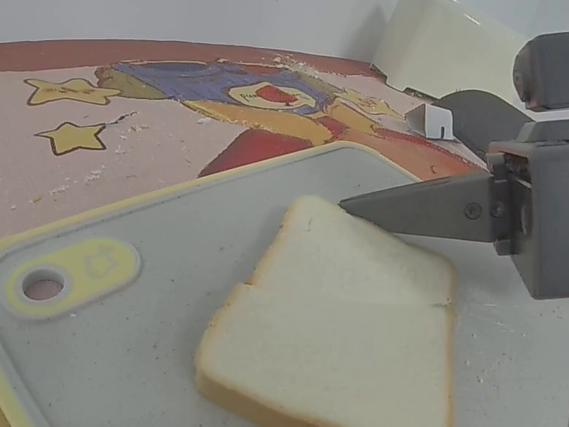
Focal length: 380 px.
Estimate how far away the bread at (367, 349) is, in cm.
11.4
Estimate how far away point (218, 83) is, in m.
0.313
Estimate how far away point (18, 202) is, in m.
0.132
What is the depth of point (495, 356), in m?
0.147
